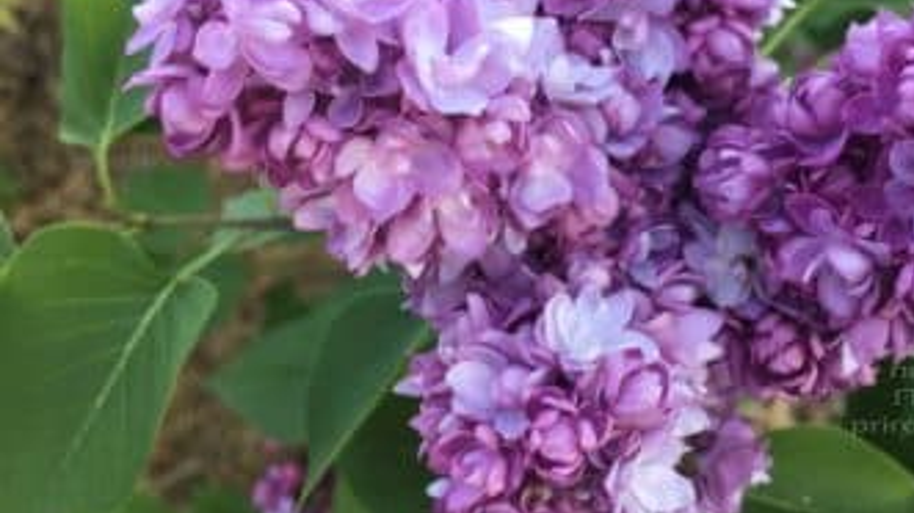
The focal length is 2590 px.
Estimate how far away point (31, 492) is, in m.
0.445
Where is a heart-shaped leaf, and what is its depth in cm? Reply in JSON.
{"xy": [838, 503], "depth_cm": 48.9}
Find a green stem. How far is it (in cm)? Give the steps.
Location: (200, 222)
Opposite edges: (120, 219), (288, 224)
Size in the image = √((288 − 120)² + (224 − 219)²) = 168 px
True size ≈ 3.3 cm
Distance from the camera = focal length × true size ÷ size in the image = 2590 × 3.3 ÷ 168 = 50.9 cm
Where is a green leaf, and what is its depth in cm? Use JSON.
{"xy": [103, 31], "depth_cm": 49.3}
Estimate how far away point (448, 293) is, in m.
0.430
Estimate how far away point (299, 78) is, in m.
0.382
